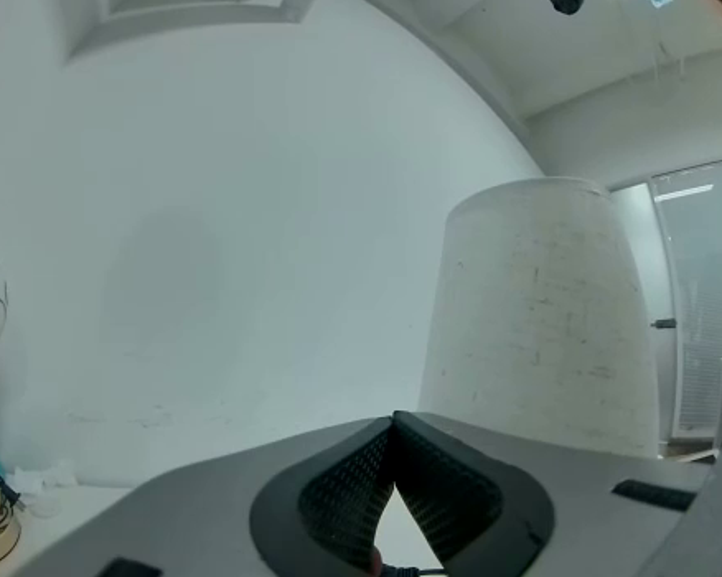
> Depth of point (553, 160) from the viewer (centimetres)? Use a full sentence.
The distance from the camera to point (553, 160) comes out to 194 cm.
> Under 100 cm from the camera, point (248, 175)? Answer yes or no.
yes
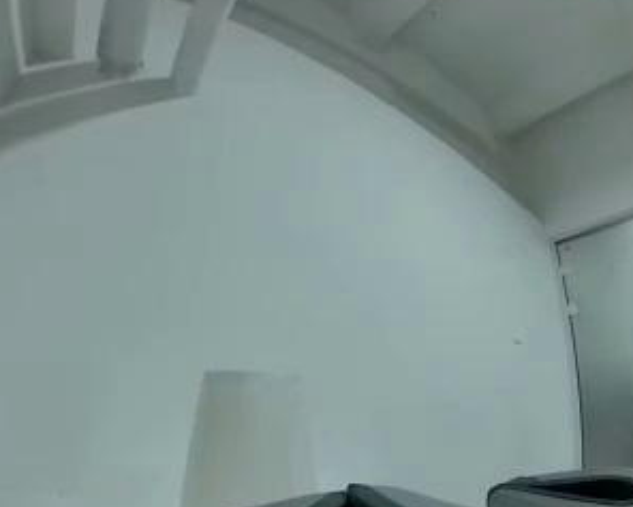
> Depth of point (388, 448) from the viewer (centimetres)? Use a full sentence.
The distance from the camera to point (388, 448) comes out to 91 cm.
> Under 210 cm from the camera, point (430, 398)? Answer yes or no.
yes
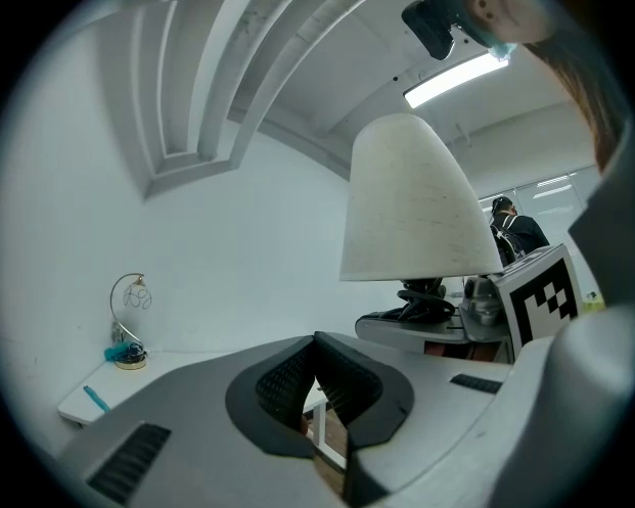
> Depth of point (183, 245) from the viewer (centimetres)? Use a full sentence.
The distance from the camera to point (183, 245) comes out to 73 cm.
> Under 300 cm from the camera, point (285, 310)? Answer yes or no.
yes
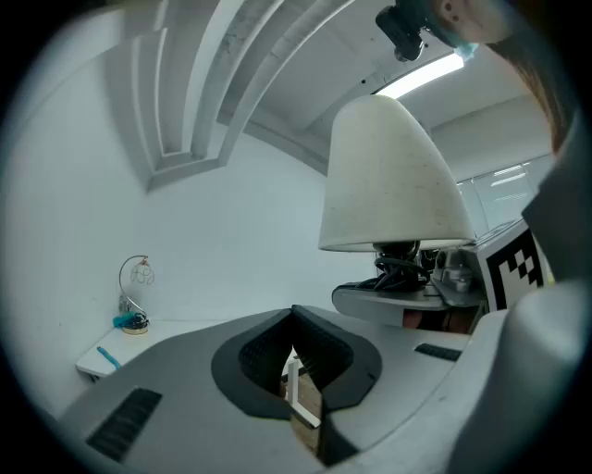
> Depth of point (372, 272) from the viewer (centimetres)? Use a full sentence.
The distance from the camera to point (372, 272) comes out to 242 cm.
> Under 230 cm from the camera, point (241, 293)? Answer yes or no.
yes
